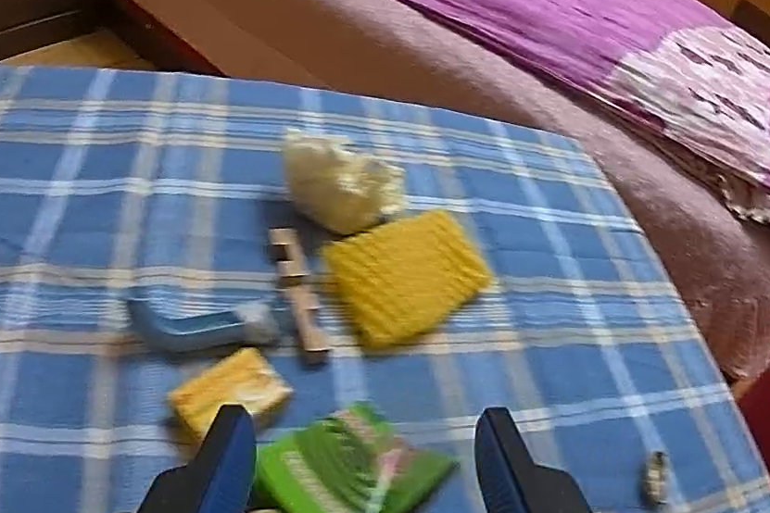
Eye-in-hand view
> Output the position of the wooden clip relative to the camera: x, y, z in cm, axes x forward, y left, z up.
(26.3, 3.4, -1.1)
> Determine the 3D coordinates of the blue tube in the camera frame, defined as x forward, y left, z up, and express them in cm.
(23.4, 7.0, -2.2)
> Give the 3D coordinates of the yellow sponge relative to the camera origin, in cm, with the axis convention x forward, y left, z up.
(27.6, -1.6, -0.2)
